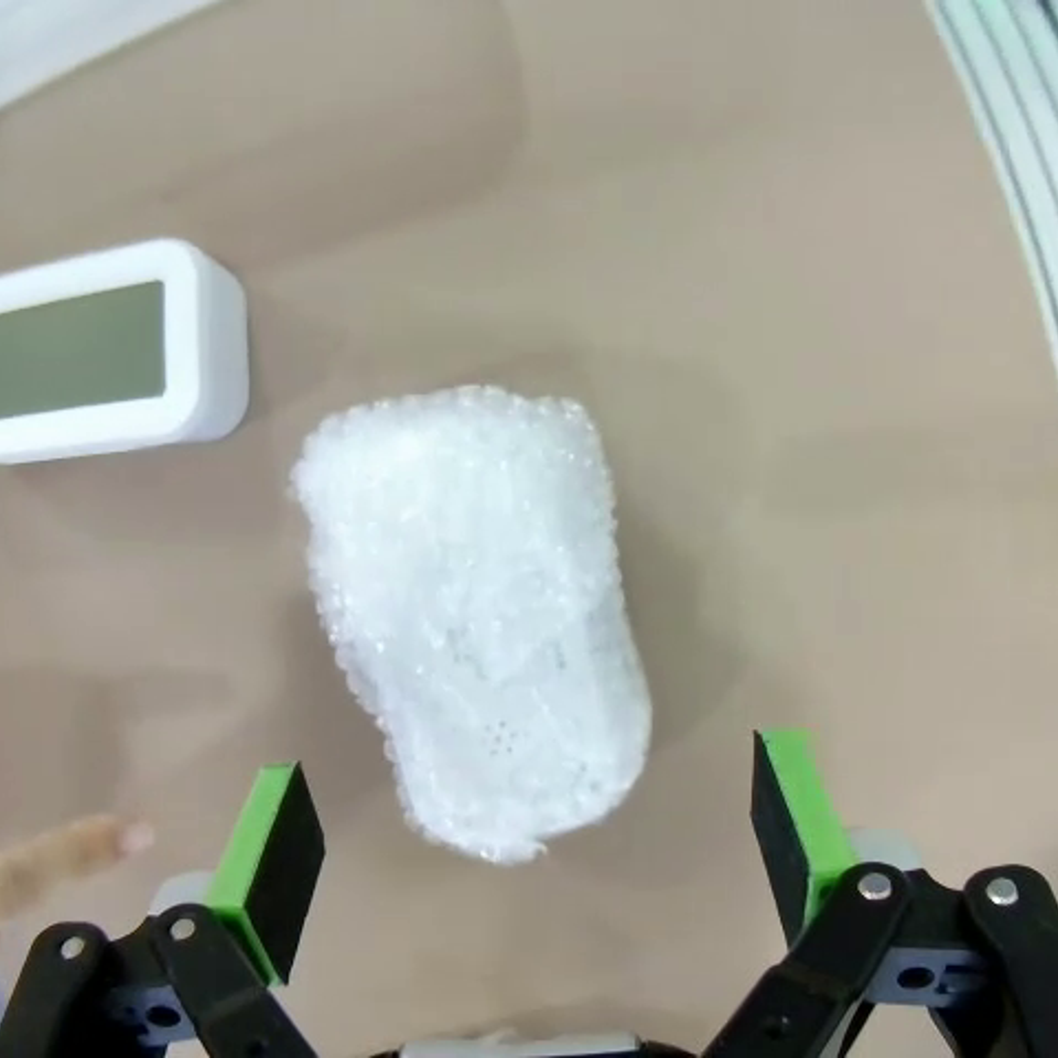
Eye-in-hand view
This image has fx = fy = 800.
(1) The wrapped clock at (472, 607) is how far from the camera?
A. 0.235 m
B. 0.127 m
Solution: A.
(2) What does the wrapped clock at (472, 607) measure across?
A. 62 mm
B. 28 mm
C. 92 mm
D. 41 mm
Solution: C.
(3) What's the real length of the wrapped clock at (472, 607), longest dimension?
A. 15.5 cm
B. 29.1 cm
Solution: A.
